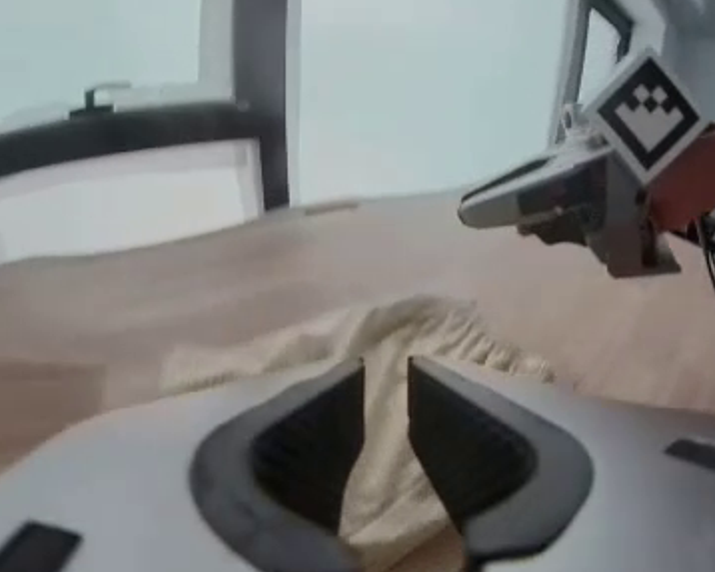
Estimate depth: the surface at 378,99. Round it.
88 centimeters
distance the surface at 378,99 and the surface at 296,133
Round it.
31 centimeters
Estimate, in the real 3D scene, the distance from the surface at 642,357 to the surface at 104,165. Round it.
113 centimeters
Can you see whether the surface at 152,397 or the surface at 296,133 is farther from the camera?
The surface at 296,133
